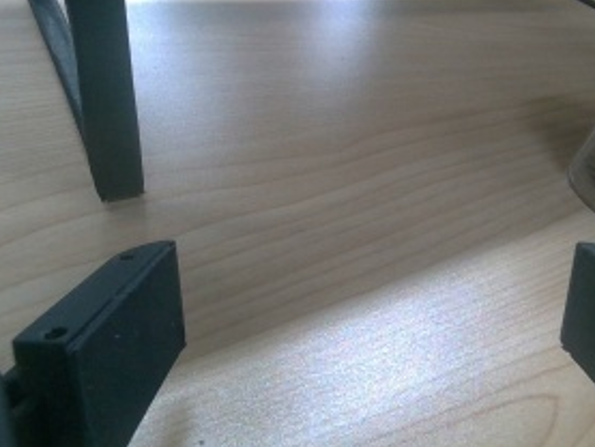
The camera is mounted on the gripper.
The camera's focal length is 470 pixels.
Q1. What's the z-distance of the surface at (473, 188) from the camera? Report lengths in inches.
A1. 7.7 inches.

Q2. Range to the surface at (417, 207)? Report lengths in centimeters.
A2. 18.0 centimeters.

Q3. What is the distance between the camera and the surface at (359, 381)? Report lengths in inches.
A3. 4.9 inches.

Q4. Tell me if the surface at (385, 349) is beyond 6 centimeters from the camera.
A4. Yes.

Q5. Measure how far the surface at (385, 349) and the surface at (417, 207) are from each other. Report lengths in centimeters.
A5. 6.7 centimeters.

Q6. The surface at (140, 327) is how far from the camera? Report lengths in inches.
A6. 2.8 inches.

